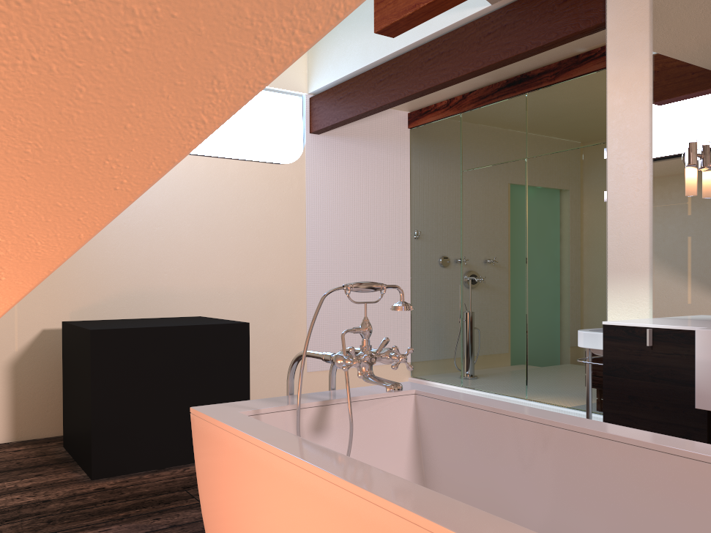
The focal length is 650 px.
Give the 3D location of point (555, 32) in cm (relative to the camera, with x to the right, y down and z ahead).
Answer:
(100, -117, 328)

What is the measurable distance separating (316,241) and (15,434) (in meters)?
2.54

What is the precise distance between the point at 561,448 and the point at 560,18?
240cm

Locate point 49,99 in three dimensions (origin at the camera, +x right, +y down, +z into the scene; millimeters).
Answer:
(-244, -133, 524)

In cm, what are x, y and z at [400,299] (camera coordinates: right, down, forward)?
(14, 10, 193)

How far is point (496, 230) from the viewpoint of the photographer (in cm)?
496

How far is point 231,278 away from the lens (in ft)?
16.0

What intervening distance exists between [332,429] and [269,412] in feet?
0.72

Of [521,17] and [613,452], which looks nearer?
[613,452]

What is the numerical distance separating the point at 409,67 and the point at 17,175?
12.8 ft

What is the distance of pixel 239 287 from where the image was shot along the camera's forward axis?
4.92 metres

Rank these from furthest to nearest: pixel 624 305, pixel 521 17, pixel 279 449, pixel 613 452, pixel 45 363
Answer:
pixel 45 363
pixel 521 17
pixel 624 305
pixel 613 452
pixel 279 449

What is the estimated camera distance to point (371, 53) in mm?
4594

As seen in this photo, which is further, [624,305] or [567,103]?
[567,103]

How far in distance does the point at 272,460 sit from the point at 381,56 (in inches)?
142

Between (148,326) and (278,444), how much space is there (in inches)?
89.9

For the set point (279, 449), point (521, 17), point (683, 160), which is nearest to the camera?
point (279, 449)

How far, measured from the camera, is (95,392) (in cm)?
329

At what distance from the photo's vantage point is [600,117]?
423 centimetres

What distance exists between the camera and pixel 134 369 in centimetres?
340

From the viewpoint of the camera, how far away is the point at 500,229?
4926 millimetres

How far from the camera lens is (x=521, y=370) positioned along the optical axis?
4.74m

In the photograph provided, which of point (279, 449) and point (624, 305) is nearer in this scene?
point (279, 449)
